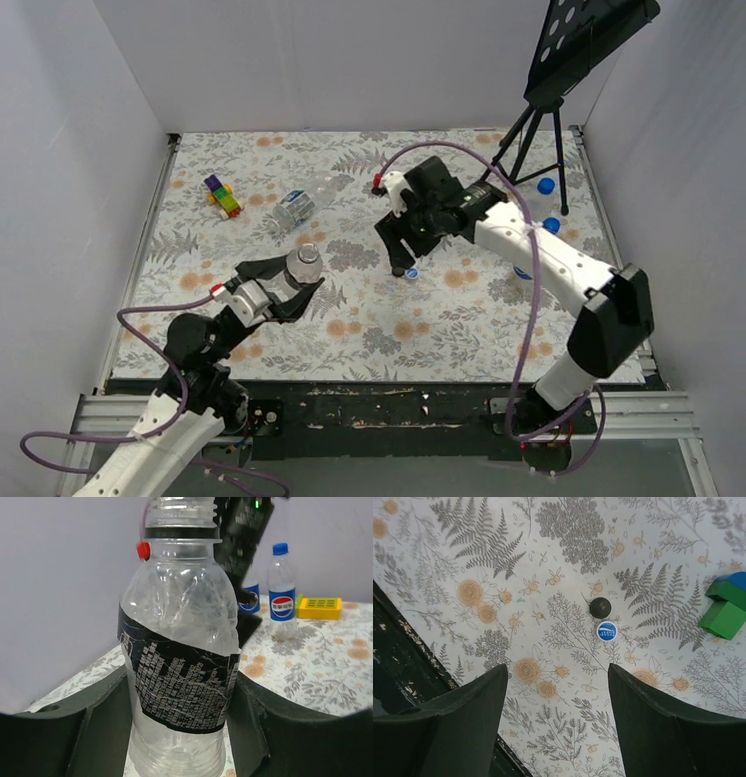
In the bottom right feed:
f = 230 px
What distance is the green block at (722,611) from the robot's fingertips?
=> 0.25 m
